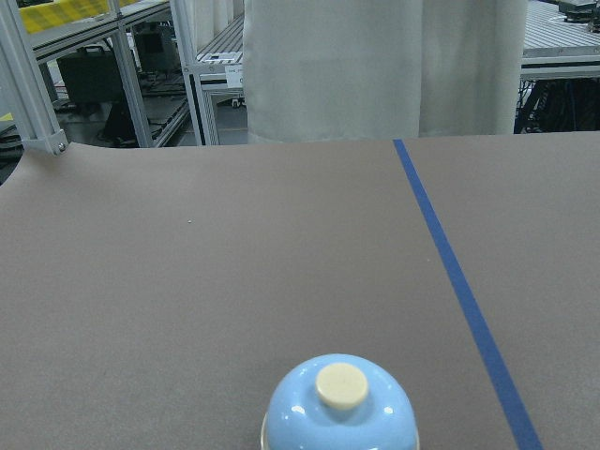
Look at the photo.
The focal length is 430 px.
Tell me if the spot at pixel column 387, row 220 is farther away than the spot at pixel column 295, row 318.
Yes
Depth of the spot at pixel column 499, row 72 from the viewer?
885mm from the camera.
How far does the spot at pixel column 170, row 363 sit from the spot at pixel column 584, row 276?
Somewhere around 268mm.
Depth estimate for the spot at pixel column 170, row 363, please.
It's roughly 249mm from the lens.
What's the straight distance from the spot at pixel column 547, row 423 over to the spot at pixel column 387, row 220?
It comes to 192mm.
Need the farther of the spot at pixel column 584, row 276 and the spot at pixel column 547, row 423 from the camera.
That's the spot at pixel column 584, row 276.
